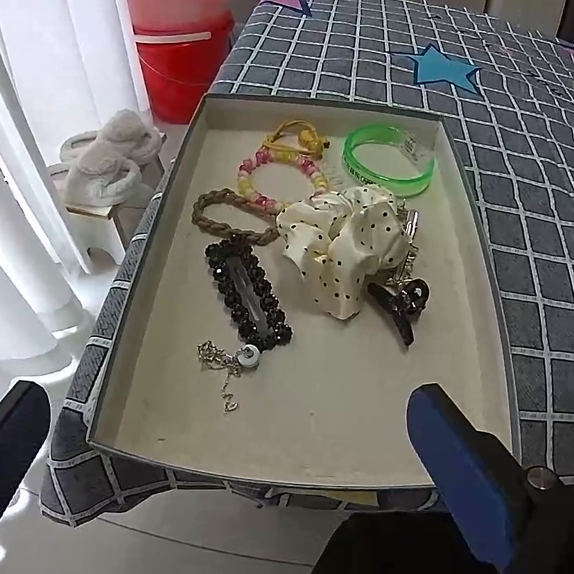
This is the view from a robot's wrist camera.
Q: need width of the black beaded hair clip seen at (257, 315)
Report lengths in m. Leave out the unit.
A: 0.029
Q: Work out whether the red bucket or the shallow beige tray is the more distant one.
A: red bucket
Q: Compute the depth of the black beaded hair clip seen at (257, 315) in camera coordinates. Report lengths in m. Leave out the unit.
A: 0.249
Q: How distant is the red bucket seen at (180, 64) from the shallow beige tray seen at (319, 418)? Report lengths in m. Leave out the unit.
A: 1.142
